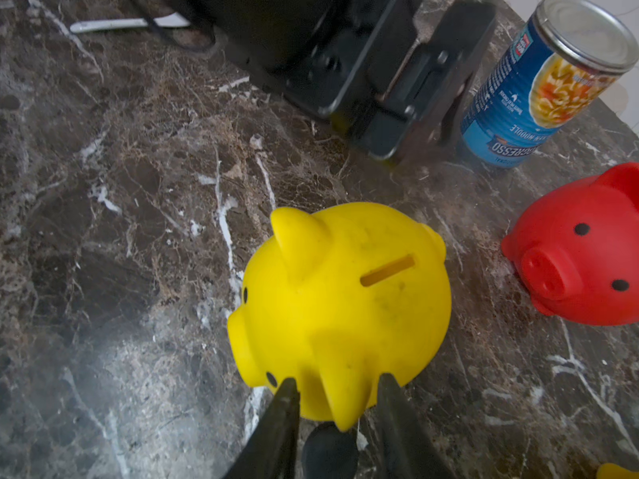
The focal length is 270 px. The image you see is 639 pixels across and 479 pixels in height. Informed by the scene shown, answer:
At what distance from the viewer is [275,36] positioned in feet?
0.338

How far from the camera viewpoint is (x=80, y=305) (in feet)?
0.617

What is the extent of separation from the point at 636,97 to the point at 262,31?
0.549 m

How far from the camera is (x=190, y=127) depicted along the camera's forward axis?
25.0 centimetres

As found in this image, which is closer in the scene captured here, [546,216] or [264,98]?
[546,216]

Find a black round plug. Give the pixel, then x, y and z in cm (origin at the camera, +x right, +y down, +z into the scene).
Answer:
[330, 452], at (0.8, 12.3, 16.6)

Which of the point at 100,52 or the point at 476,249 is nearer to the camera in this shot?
the point at 476,249

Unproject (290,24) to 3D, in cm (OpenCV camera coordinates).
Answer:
(-1.0, -7.5, 10.0)

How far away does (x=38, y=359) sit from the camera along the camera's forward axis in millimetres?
175

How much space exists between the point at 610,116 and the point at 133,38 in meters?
0.595

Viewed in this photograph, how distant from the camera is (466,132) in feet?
0.917

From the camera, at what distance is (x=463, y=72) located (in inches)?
4.11

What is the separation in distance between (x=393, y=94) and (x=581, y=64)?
18.7 centimetres

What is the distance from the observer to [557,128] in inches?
9.10

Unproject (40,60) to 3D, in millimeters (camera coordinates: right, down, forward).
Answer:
(-249, -150, 257)

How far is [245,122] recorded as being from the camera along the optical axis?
259mm

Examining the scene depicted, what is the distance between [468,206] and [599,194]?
0.330ft

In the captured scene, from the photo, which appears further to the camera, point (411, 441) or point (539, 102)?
point (539, 102)
